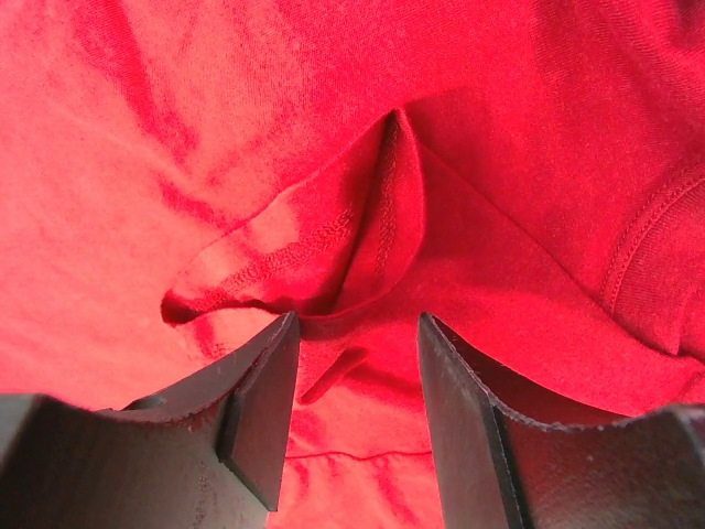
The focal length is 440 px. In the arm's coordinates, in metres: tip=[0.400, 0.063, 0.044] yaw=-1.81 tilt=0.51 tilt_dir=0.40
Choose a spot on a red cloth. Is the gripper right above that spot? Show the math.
Red cloth: pixel (221, 165)
Where the gripper would land: (381, 284)
Offset right in the picture ≈ -0.071 m
Offset up in the picture ≈ 0.041 m
Picture right, in the arm's axes = (cos(yaw), sin(yaw)) = (cos(-1.81), sin(-1.81)) = (-0.237, -0.972)
Picture up, in the arm's axes = (-sin(yaw), cos(yaw)) = (0.972, -0.237)
Move = offset right × picture right + offset up × picture up = -0.071 × (-0.237, -0.972) + 0.041 × (0.972, -0.237) = (0.057, 0.059) m
New position = tip + move = (0.400, 0.063) + (0.057, 0.059) = (0.457, 0.122) m
Distance to move = √(0.057² + 0.059²) = 0.082 m
Lined up (within 0.02 m)? 0.082 ≥ 0.02, so no
